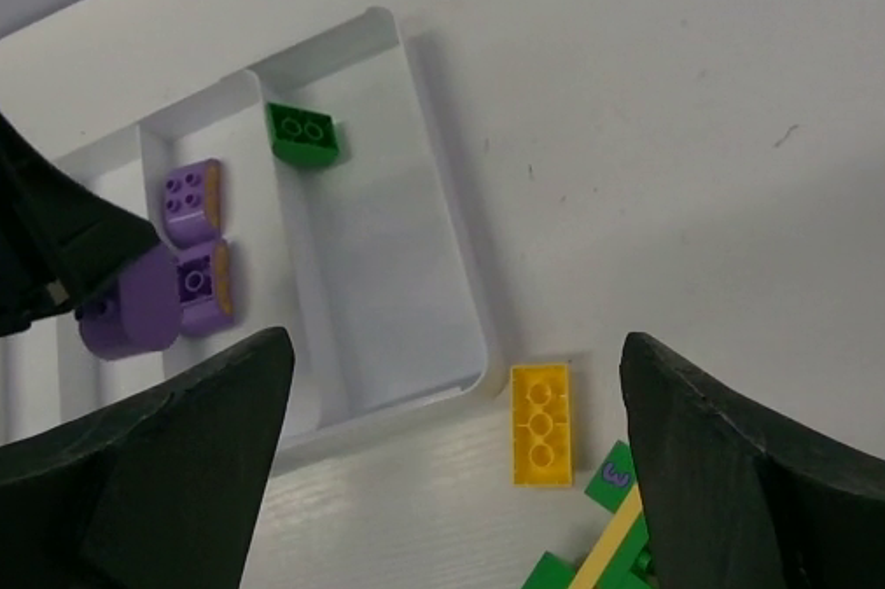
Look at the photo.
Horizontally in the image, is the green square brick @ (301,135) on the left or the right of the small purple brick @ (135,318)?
Right
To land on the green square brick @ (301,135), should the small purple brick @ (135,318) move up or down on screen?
Up
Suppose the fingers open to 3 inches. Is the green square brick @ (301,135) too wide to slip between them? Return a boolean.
False
